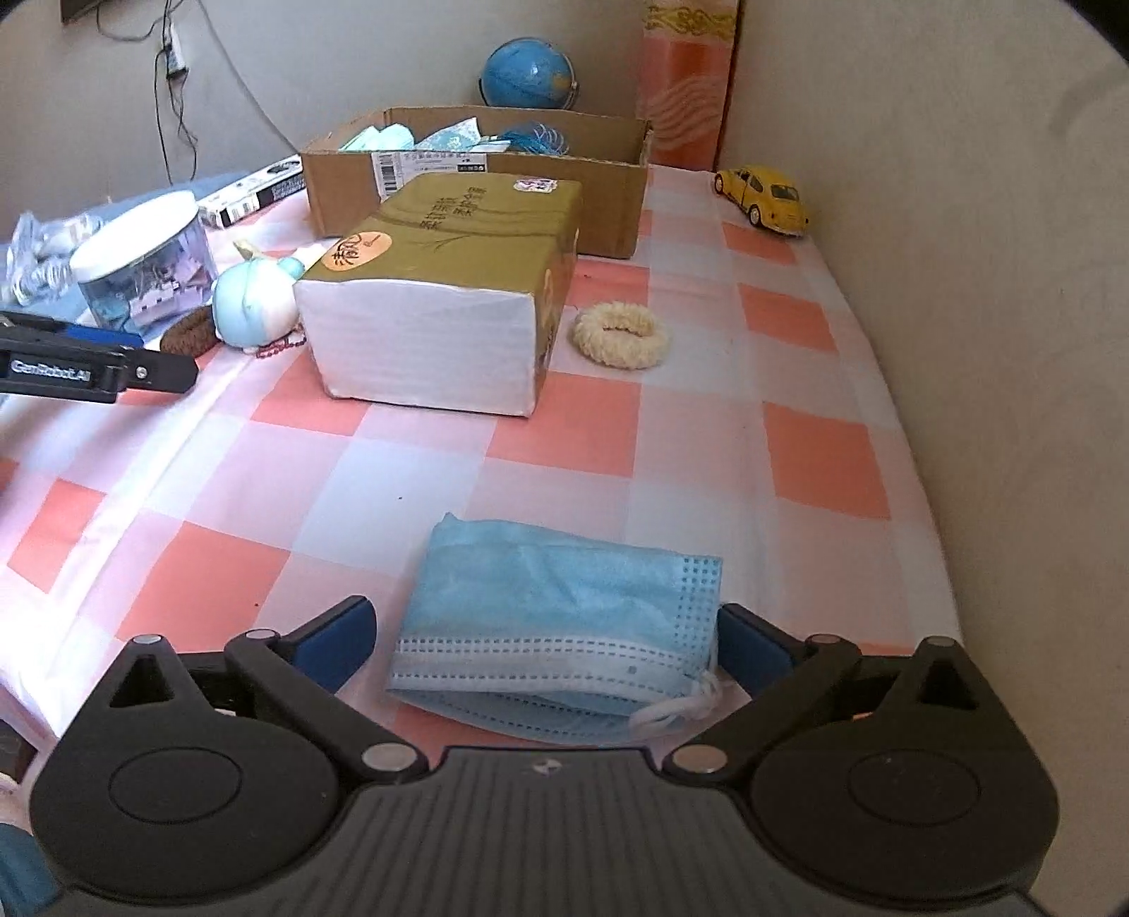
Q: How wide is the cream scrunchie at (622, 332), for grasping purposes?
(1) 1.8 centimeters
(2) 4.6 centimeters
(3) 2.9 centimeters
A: (2)
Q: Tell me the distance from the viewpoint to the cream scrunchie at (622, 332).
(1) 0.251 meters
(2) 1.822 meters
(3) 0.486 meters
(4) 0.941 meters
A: (1)
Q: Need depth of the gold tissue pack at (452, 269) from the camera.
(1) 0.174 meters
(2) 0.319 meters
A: (1)
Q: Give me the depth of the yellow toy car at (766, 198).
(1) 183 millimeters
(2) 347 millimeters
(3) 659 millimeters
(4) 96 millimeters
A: (2)
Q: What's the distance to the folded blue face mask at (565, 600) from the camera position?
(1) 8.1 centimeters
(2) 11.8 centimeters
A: (2)
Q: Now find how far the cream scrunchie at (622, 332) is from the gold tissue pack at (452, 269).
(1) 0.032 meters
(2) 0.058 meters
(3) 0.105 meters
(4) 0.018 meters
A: (3)
